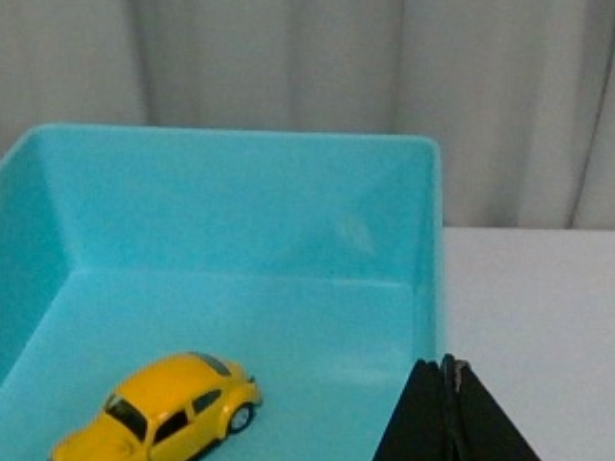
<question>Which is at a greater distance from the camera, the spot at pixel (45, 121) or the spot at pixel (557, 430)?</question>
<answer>Checking the spot at pixel (45, 121) against the spot at pixel (557, 430), the farther from the camera turns out to be the spot at pixel (45, 121).</answer>
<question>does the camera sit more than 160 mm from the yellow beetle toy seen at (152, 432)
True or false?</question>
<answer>true</answer>
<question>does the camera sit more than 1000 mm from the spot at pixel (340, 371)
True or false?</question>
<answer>false</answer>
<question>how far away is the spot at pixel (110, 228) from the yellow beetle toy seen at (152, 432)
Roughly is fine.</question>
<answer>The actual distance between the yellow beetle toy seen at (152, 432) and the spot at pixel (110, 228) is close to 181 mm.</answer>
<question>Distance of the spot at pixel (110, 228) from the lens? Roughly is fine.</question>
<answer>Relative to the camera, the spot at pixel (110, 228) sits at a depth of 527 mm.</answer>
